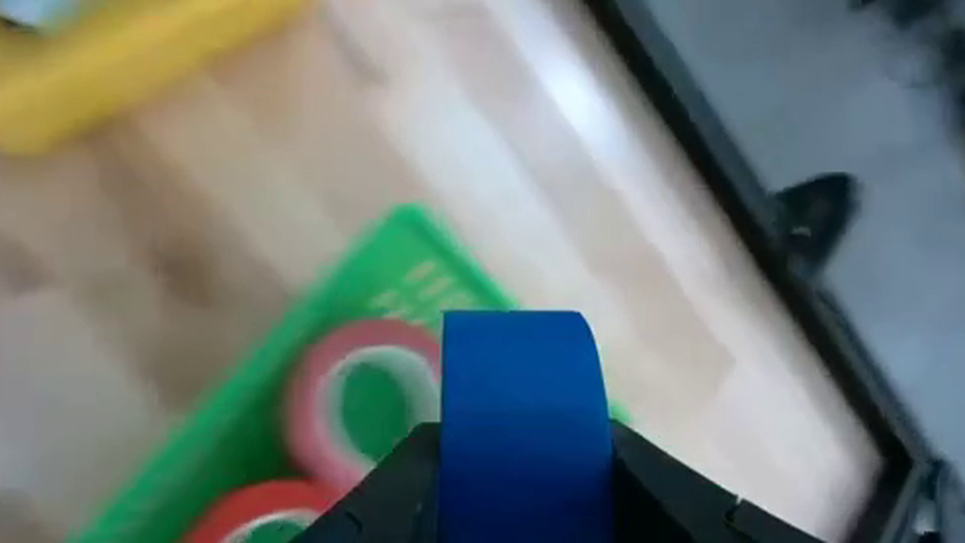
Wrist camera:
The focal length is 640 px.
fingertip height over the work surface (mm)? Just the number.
131

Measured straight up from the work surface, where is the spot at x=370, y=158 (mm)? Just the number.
0

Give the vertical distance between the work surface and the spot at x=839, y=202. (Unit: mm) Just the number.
33

